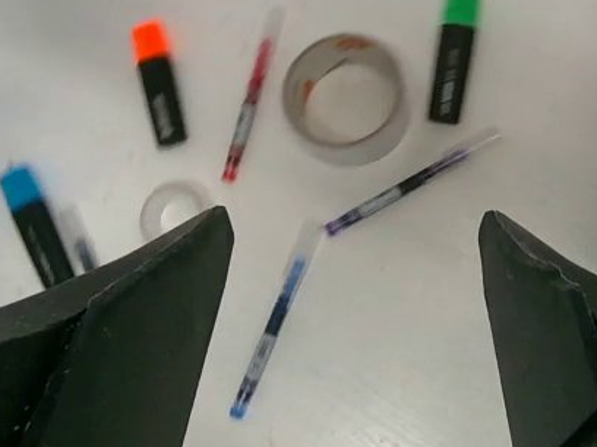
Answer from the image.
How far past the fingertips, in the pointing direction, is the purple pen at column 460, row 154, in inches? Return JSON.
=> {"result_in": 7.0}
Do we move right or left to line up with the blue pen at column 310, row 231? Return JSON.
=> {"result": "left"}
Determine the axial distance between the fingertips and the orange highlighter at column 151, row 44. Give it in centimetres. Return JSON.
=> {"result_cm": 27.5}
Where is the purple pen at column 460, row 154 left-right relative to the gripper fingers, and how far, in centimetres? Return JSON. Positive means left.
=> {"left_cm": -6.3}
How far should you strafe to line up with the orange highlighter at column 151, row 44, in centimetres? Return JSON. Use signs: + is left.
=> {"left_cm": 17.6}
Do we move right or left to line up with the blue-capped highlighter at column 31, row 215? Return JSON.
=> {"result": "left"}
